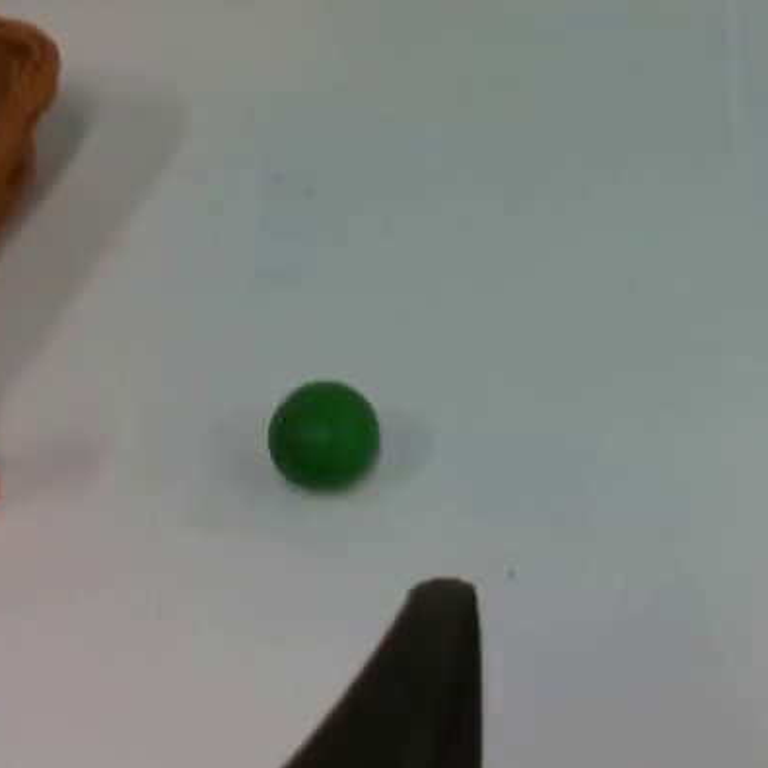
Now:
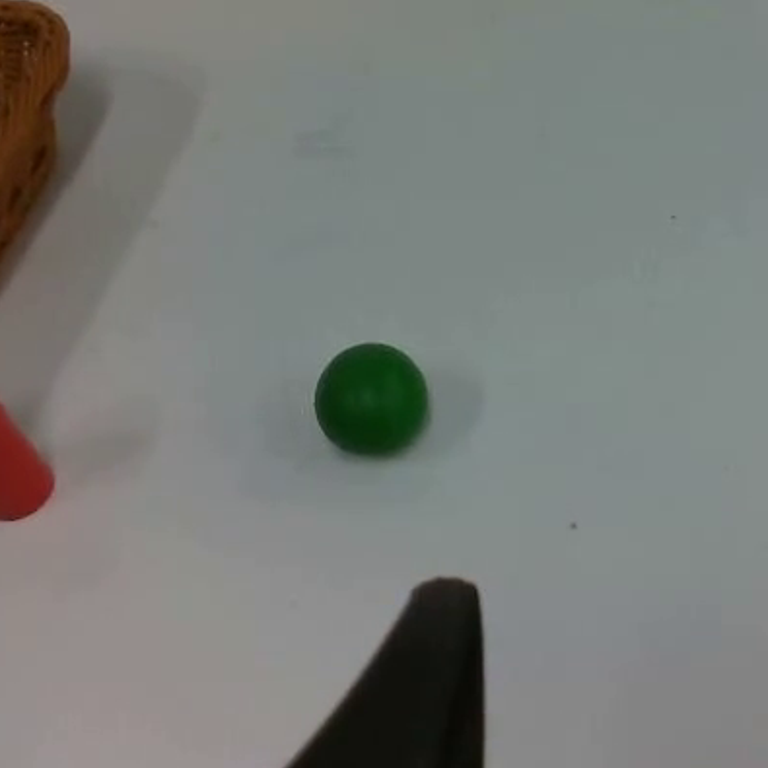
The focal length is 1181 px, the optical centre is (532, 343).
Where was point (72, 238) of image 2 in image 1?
[40, 253]
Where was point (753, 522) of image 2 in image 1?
[683, 585]
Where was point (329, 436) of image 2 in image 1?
[280, 468]
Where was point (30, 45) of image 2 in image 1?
[19, 64]
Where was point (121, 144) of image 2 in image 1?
[98, 167]
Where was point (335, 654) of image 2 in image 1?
[264, 683]
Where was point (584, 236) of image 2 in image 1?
[543, 297]
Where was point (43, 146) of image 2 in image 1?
[21, 162]
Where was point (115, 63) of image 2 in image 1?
[99, 88]
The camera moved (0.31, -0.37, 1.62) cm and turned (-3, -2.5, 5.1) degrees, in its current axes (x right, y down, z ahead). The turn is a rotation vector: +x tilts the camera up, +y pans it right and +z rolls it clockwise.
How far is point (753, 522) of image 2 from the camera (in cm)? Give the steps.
In image 1: (683, 585)
Lens distortion: small
Without the rotation = (683, 585) rotated by (3, 2.5, -5.1) degrees = (752, 506)
Parallax in y = 506 − 522 = -16 px
Pixels from centre = 506 − 343 = 163 px
Depth = (focal length × move down − pixels from centre × move ahead) / parallax = (1181 × (-0.37) − 163 × 1.62) / (-16) = (-436.97 − 264.06) / (-16) = -701.03 / (-16) = 43.8 cm
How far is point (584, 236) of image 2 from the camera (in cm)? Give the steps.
In image 1: (543, 297)
Lens distortion: small
Without the rotation = (543, 297) rotated by (3, 2.5, -5.1) degrees = (588, 232)
Parallax in x = 588 − 584 = 4 px, too small to triangulate
Depth by eye ≈ 55.0 cm
